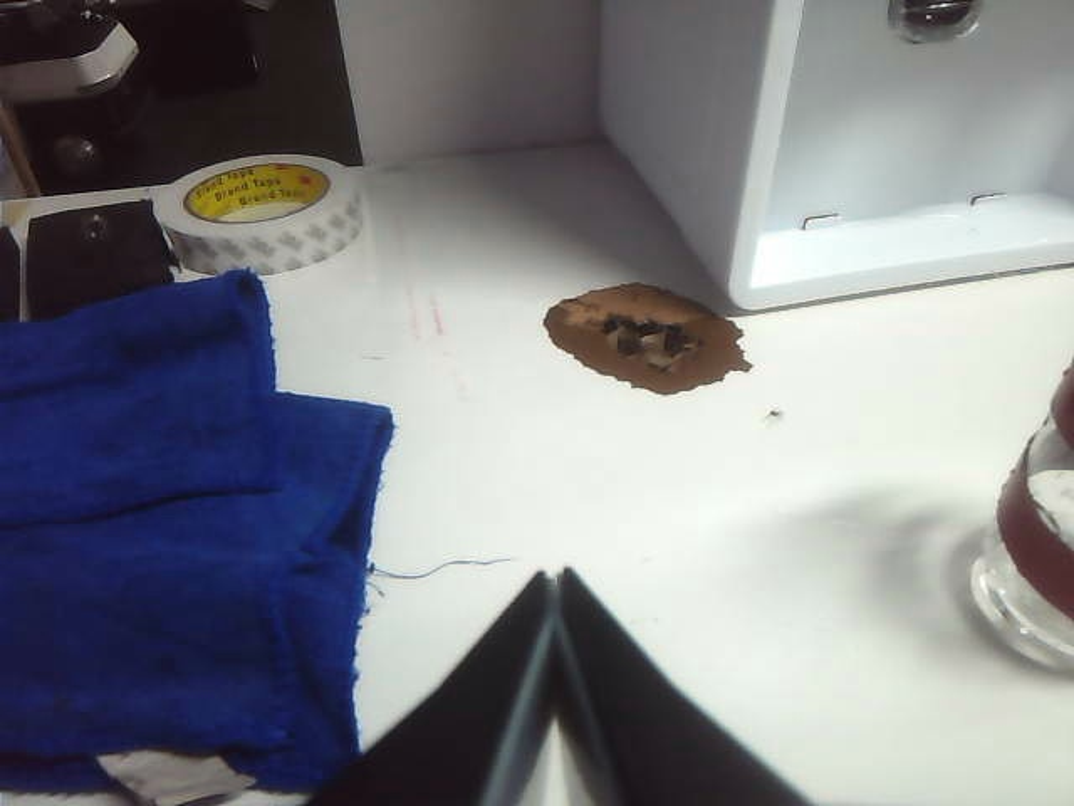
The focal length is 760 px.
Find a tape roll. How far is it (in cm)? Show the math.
Position in the image: (304, 214)
Edge pixels: (168, 234), (359, 195)
Size in pixels = √((359 − 168)² + (234 − 195)²) = 195 px
Physical size ≈ 11.0 cm
Depth = focal length × physical size ÷ size in pixels = 760 × 11.0 ÷ 195 = 42.9 cm
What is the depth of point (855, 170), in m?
0.399
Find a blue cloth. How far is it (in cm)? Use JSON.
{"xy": [188, 622], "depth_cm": 23.9}
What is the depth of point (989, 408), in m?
0.334
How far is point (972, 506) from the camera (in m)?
0.294
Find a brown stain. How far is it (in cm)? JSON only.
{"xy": [692, 351], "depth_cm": 37.1}
